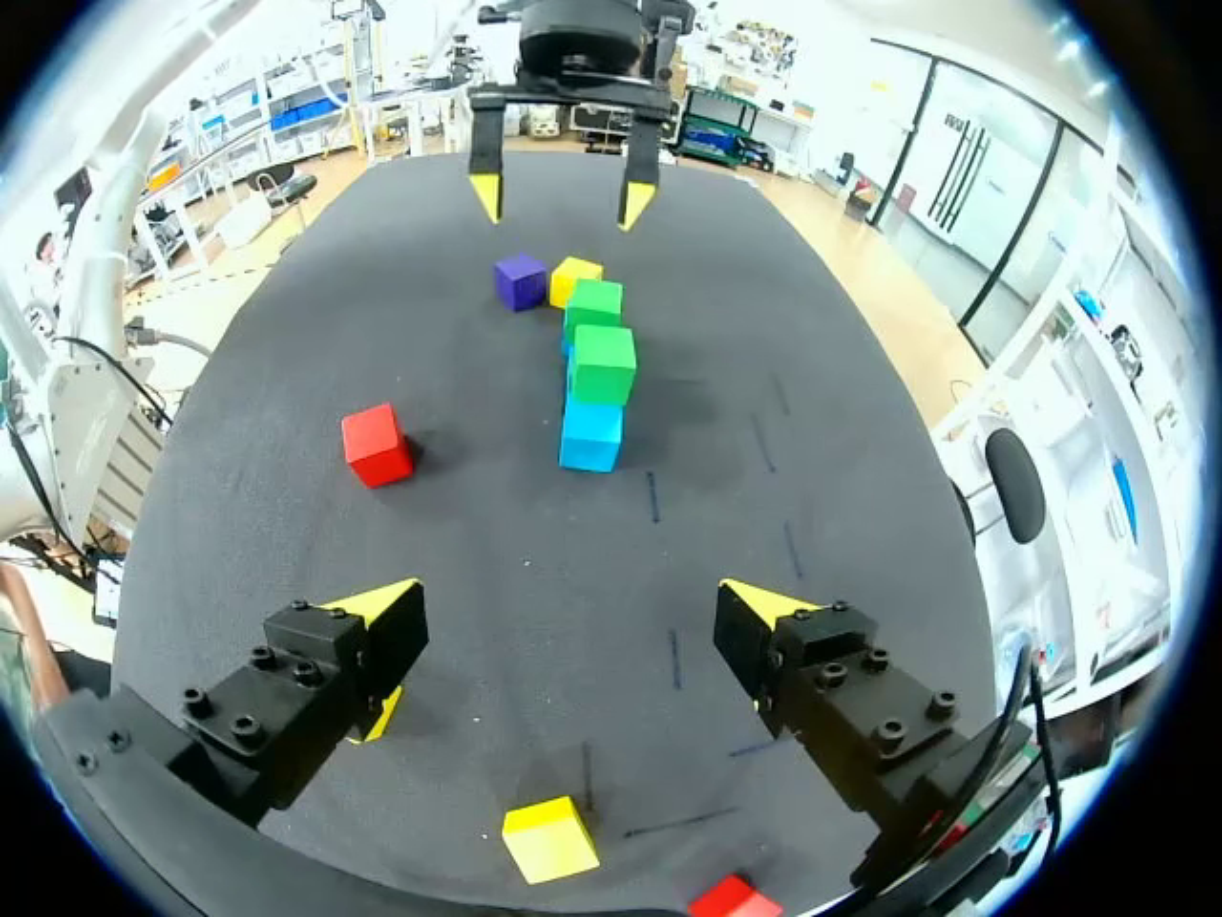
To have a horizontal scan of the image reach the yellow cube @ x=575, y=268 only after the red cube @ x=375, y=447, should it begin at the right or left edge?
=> left
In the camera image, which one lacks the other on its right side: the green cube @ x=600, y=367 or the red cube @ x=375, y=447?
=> the green cube
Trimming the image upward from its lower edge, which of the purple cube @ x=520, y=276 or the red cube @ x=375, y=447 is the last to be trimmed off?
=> the purple cube
